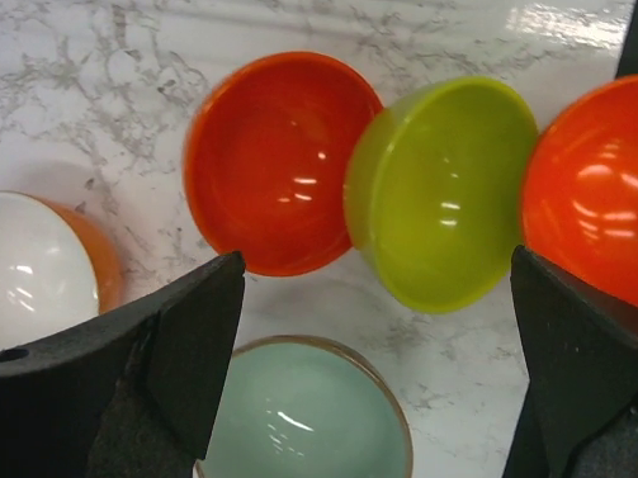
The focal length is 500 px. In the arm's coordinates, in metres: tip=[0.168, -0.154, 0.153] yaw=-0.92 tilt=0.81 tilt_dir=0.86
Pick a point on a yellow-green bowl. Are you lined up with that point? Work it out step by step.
Yellow-green bowl: at (434, 175)
Spot straight below the gripper: (424, 214)
Offset right in the image ≈ 0.004 m
Offset up in the image ≈ 0.020 m
Image right, in the arm's axes = (cos(yaw), sin(yaw)) = (cos(-0.92), sin(-0.92)) = (0.606, -0.796)
Image up, in the arm's axes = (-sin(yaw), cos(yaw)) = (0.796, 0.606)
Move = offset right * image right + offset up * image up = 0.004 * (0.606, -0.796) + 0.020 * (0.796, 0.606) = (0.018, 0.009) m
Goal = tip + move = (0.168, -0.154) + (0.018, 0.009) = (0.186, -0.145) m
Length of the move = sqrt(0.018^2 + 0.009^2) = 0.02012 m
Lined up (within 0.02 m)? 0.02012 >= 0.02, so no
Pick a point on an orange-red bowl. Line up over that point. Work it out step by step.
Orange-red bowl: at (274, 135)
Spot straight below the gripper: (424, 214)
Offset right in the image ≈ -0.078 m
Offset up in the image ≈ 0.042 m
Image right, in the arm's axes = (cos(yaw), sin(yaw)) = (cos(-0.92), sin(-0.92)) = (0.606, -0.796)
Image up, in the arm's axes = (-sin(yaw), cos(yaw)) = (0.796, 0.606)
Move = offset right * image right + offset up * image up = -0.078 * (0.606, -0.796) + 0.042 * (0.796, 0.606) = (-0.014, 0.088) m
Goal = tip + move = (0.168, -0.154) + (-0.014, 0.088) = (0.154, -0.066) m
Length of the move = sqrt((-0.014)^2 + 0.088^2) = 0.089 m
Already lined up (within 0.02 m)? 0.089 >= 0.02, so no
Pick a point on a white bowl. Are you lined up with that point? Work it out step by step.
White bowl: at (32, 277)
Spot straight below the gripper: (424, 214)
Offset right in the image ≈ -0.260 m
Offset up in the image ≈ -0.048 m
Image right, in the arm's axes = (cos(yaw), sin(yaw)) = (cos(-0.92), sin(-0.92)) = (0.606, -0.796)
Image up, in the arm's axes = (-sin(yaw), cos(yaw)) = (0.796, 0.606)
Move = offset right * image right + offset up * image up = -0.260 * (0.606, -0.796) + (-0.048) * (0.796, 0.606) = (-0.196, 0.178) m
Goal = tip + move = (0.168, -0.154) + (-0.196, 0.178) = (-0.028, 0.024) m
Length of the move = sqrt((-0.196)^2 + 0.178^2) = 0.265 m
Lined up (within 0.02 m)? 0.265 >= 0.02, so no
